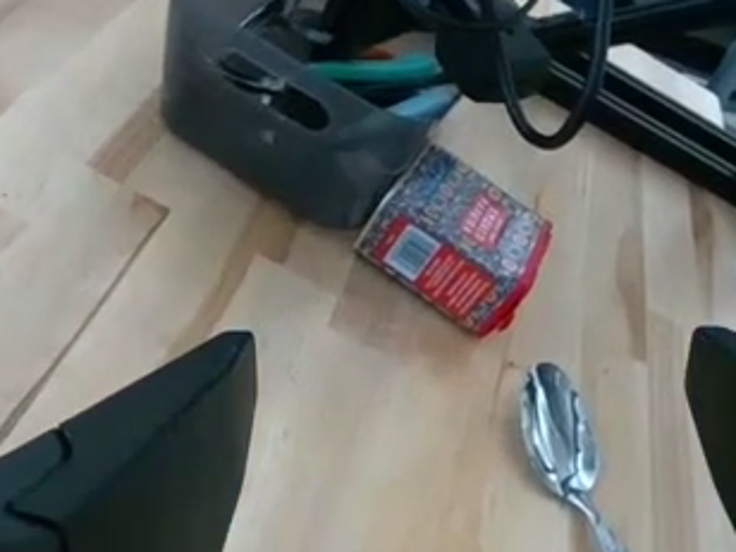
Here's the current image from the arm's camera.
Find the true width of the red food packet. 81 mm.
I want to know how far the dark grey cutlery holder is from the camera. 344 mm.
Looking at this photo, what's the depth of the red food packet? 365 mm.
